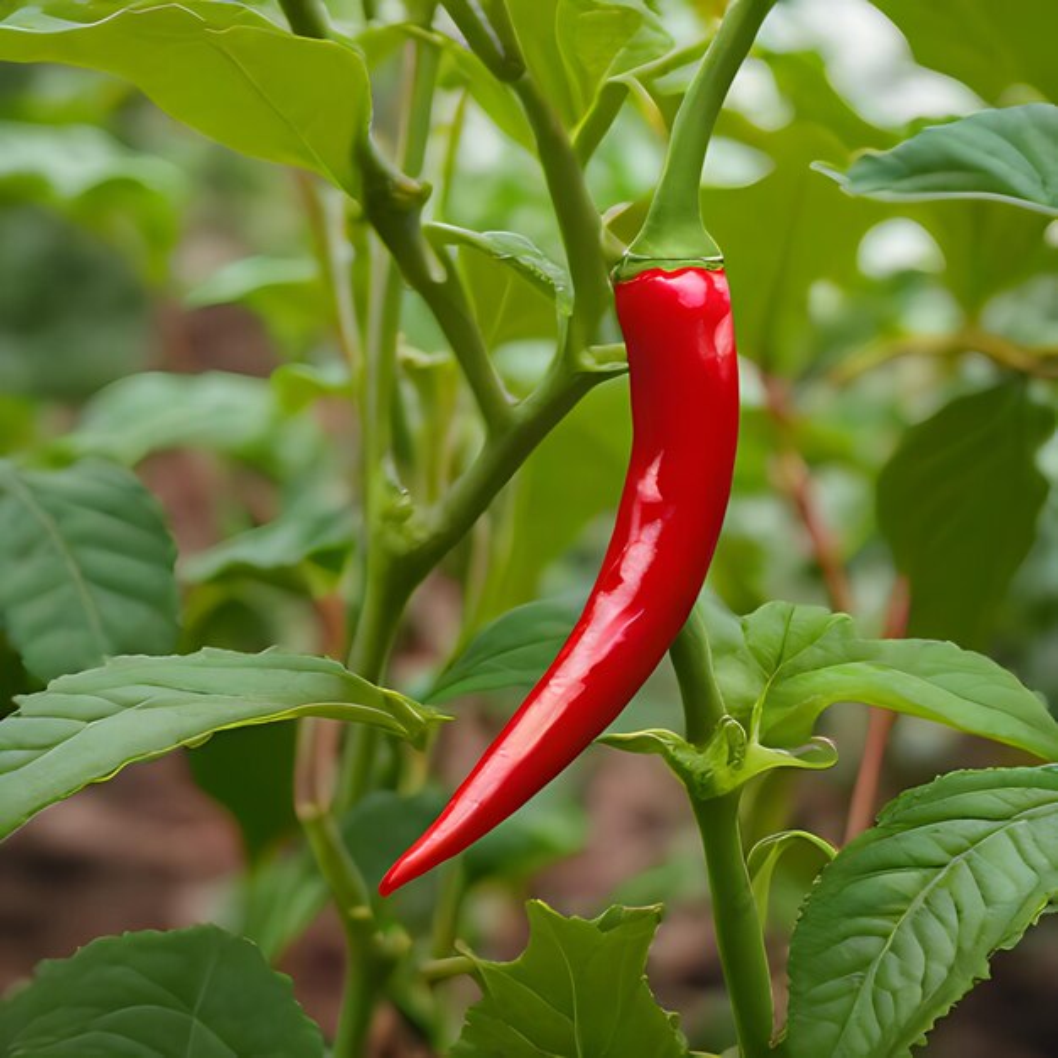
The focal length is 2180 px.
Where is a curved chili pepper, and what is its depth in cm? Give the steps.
Position in the image: (632, 556)
Endpoints: (389, 891), (724, 278)
Span in the image = √((724 - 389)² + (891 - 278)²) = 699 px
Physical span ≈ 10.1 cm
Depth = focal length · physical span / span in the image = 2180 · 10.1 / 699 = 31.5 cm
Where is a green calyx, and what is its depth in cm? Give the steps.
Position in the image: (661, 264)
Endpoints: (610, 272), (722, 261)
Span in the image = √((722 - 610)² + (272 - 261)²) = 113 px
Physical span ≈ 1.6 cm
Depth = focal length · physical span / span in the image = 2180 · 1.6 / 113 = 30.9 cm
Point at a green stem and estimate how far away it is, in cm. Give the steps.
Position in the image: (724, 852)
Endpoints: (693, 612), (758, 1055)
Span in the image = √((758 - 693)² + (1055 - 612)²) = 448 px
Physical span ≈ 6.6 cm
Depth = focal length · physical span / span in the image = 2180 · 6.6 / 448 = 32.1 cm
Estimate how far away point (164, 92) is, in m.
0.327
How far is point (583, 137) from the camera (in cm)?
34.8
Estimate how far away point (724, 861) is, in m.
0.320
